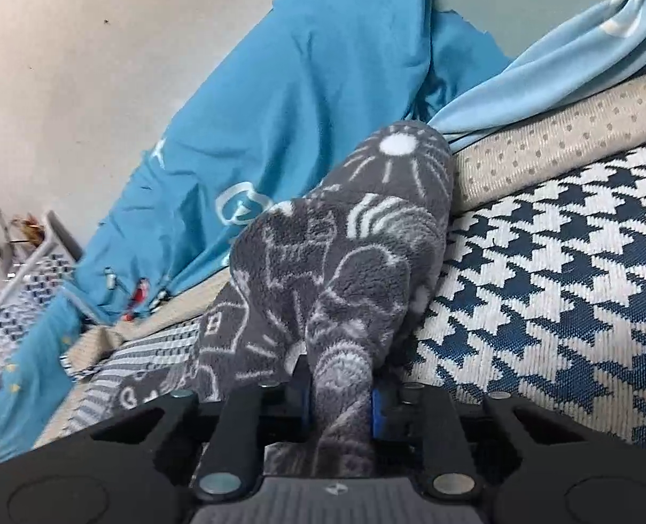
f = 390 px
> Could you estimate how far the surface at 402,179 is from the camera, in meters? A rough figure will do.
The surface at 402,179 has a depth from the camera of 0.15 meters.
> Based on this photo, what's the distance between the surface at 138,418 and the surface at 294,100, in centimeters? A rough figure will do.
In the real scene, the surface at 138,418 and the surface at 294,100 are separated by 24 centimeters, point to point.
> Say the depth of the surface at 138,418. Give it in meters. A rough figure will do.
The camera sees the surface at 138,418 at a depth of 0.07 meters.
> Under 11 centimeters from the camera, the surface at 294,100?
No.
